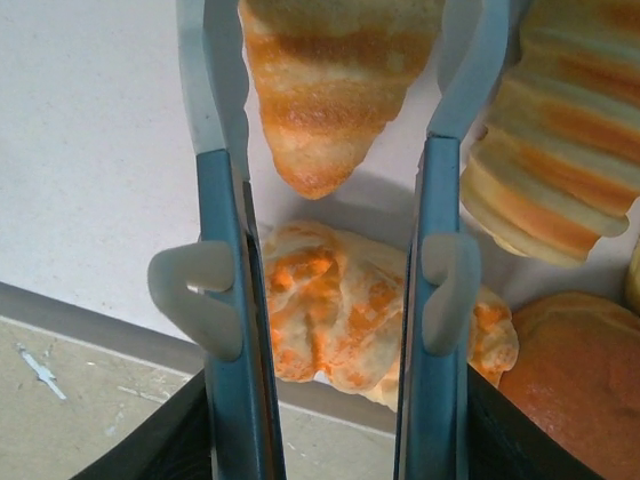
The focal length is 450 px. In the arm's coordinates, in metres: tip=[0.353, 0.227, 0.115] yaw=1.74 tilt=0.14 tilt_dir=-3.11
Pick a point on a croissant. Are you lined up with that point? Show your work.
Croissant: pixel (335, 60)
Going straight down, the gripper lands at: (332, 253)
Error right in the picture ≈ 0.002 m
Error up in the picture ≈ 0.065 m
Picture right, in the arm's axes = (cos(yaw), sin(yaw)) = (cos(1.74), sin(1.74)) = (-0.168, 0.986)
Picture up, in the arm's axes = (-sin(yaw), cos(yaw)) = (-0.986, -0.168)
Move = error right · picture right + error up · picture up = 0.002 · (-0.168, 0.986) + 0.065 · (-0.986, -0.168) = (-0.064, -0.009) m
Target = tip + move = (0.353, 0.227) + (-0.064, -0.009) = (0.289, 0.218) m
Distance to move = √((-0.064)² + (-0.009)²) = 0.065 m
Lined up (within 0.02 m)? 0.065 ≥ 0.02, so no
